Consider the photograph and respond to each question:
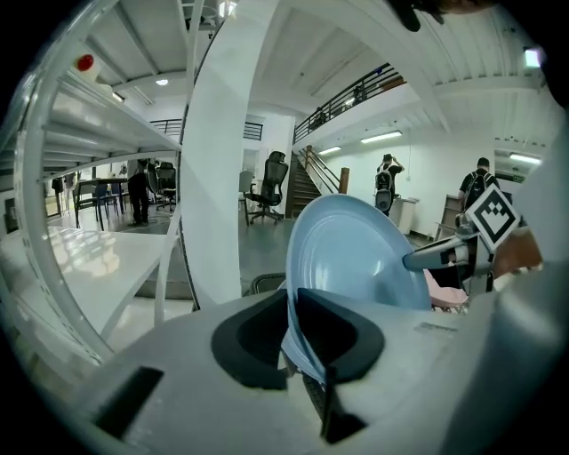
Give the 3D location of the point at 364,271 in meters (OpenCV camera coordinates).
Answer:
(0.104, 0.065, 0.166)

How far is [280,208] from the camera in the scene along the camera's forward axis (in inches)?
106.72

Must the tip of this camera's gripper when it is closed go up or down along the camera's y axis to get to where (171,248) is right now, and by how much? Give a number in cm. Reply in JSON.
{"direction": "down", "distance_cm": 4.3}

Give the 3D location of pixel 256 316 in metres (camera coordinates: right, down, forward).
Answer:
(-0.019, 0.054, 0.068)

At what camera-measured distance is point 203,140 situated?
0.376 metres

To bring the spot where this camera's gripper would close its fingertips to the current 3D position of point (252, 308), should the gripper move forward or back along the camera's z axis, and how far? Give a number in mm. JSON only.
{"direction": "back", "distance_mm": 37}

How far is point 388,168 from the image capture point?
93.00 inches

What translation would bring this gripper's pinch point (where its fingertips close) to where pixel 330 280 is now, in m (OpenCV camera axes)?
(0.040, 0.012, 0.037)

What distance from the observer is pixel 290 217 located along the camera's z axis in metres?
2.782

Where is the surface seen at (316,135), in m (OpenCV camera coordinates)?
(0.915, -2.946, 3.891)

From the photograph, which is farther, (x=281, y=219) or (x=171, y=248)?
(x=281, y=219)

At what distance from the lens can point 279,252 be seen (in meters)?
1.394

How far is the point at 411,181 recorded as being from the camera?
247.1 cm

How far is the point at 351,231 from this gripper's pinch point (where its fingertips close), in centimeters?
11.0

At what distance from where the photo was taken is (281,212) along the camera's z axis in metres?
2.718

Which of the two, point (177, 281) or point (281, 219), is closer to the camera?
point (177, 281)

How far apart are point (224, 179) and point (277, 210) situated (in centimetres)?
228.2

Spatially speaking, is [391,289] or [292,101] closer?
[391,289]

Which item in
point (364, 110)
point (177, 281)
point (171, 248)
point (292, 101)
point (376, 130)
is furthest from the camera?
point (292, 101)

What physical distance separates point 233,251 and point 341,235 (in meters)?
0.517

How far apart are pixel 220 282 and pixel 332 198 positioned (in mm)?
623

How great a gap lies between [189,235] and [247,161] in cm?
541.2

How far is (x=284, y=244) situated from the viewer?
1.570 m

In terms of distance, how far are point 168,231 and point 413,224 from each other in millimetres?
4011

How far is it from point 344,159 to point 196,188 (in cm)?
489.9

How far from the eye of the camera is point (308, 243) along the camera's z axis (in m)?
0.146

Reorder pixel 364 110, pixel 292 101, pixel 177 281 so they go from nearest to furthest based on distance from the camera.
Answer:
pixel 177 281
pixel 364 110
pixel 292 101
